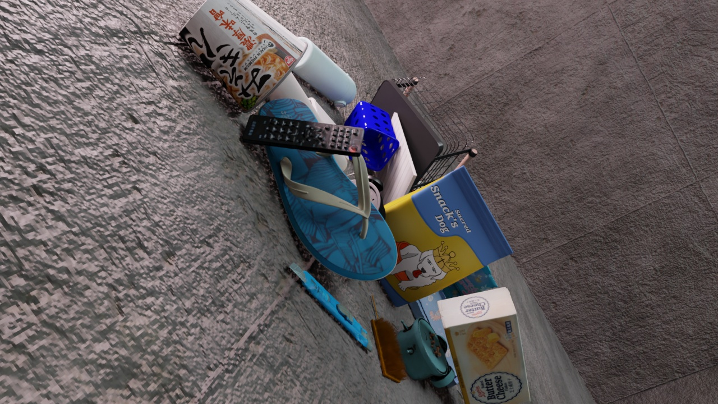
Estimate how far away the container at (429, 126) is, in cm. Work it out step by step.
Opposite edges: (397, 78), (443, 176)
Real span parallel to the image plane: about 24.1 cm
Apparent span = sqrt((443 - 397)^2 + (176 - 78)^2) = 108 px
Focal length: about 510 px
Distance = focal length * real span / apparent span = 510 * 24.1 / 108 = 113.8 cm
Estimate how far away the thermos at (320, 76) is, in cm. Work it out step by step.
Opposite edges: (298, 38), (356, 90)
Real span parallel to the image plane: about 15.8 cm
Apparent span = sqrt((356 - 298)^2 + (90 - 38)^2) = 78 px
Distance = focal length * real span / apparent span = 510 * 15.8 / 78 = 103.3 cm
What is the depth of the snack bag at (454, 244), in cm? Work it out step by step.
Opposite edges: (381, 282), (496, 222)
Real span parallel to the image plane: about 20.7 cm
Apparent span = sqrt((496 - 381)^2 + (282 - 222)^2) = 130 px
Distance = focal length * real span / apparent span = 510 * 20.7 / 130 = 81.2 cm
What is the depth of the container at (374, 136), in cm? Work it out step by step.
Opposite edges: (357, 103), (388, 161)
Real span parallel to the image plane: about 13.6 cm
Apparent span = sqrt((388 - 357)^2 + (161 - 103)^2) = 66 px
Distance = focal length * real span / apparent span = 510 * 13.6 / 66 = 105.1 cm
